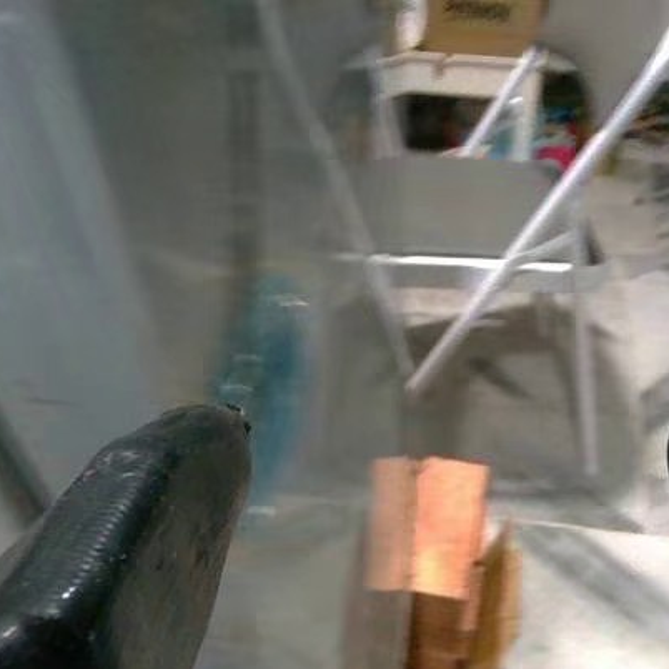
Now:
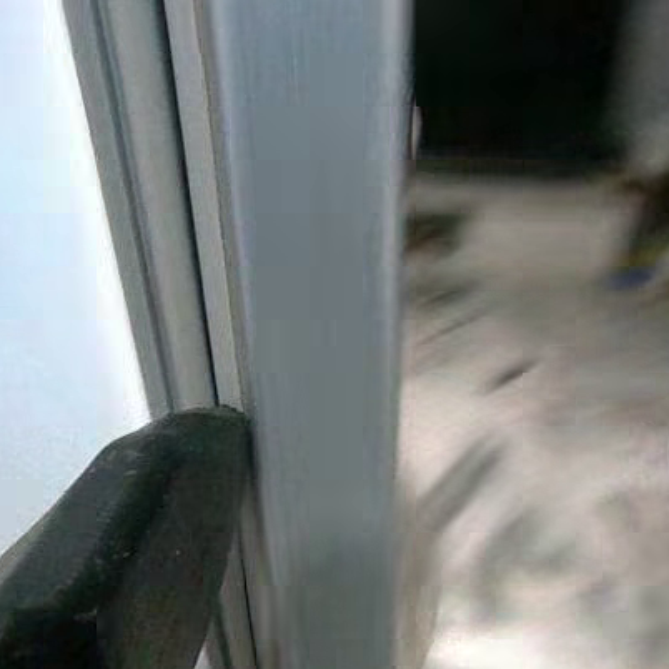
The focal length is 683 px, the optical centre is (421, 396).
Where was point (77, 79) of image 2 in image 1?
out of view
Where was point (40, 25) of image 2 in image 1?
out of view
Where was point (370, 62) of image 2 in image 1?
out of view
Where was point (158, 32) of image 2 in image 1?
out of view
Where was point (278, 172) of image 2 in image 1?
out of view
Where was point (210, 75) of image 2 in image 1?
out of view
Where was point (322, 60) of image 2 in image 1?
out of view
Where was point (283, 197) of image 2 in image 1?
out of view
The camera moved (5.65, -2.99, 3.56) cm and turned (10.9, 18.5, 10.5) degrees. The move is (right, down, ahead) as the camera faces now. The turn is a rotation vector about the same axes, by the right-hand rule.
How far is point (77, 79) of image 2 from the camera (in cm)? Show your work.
In image 1: out of view, so can't triangulate
Estimated depth ≈ 8.8 cm
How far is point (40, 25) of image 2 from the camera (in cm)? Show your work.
In image 1: out of view, so can't triangulate
Estimated depth ≈ 8.8 cm
